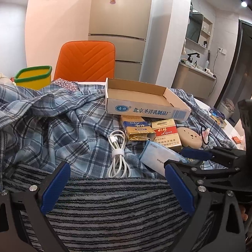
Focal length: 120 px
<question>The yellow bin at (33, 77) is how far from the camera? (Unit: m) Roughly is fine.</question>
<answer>around 0.26 m</answer>
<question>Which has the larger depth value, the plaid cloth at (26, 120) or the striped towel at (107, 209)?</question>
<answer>the plaid cloth</answer>
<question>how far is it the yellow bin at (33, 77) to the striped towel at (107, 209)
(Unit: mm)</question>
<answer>around 391 mm</answer>
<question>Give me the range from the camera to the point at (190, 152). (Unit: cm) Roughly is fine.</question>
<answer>around 19 cm</answer>
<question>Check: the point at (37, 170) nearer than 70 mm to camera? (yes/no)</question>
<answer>no</answer>
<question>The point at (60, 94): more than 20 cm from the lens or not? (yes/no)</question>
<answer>yes</answer>
